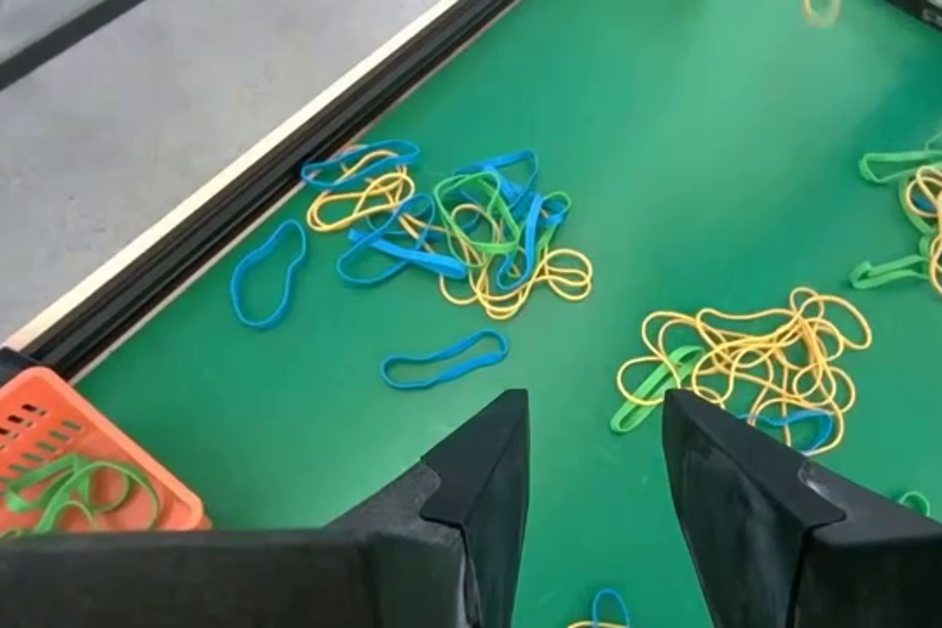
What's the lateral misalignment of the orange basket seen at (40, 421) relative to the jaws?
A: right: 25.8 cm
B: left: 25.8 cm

B

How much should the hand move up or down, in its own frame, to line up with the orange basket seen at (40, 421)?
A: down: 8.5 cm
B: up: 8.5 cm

A

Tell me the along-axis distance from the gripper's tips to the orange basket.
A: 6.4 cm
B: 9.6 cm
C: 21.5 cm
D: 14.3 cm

D

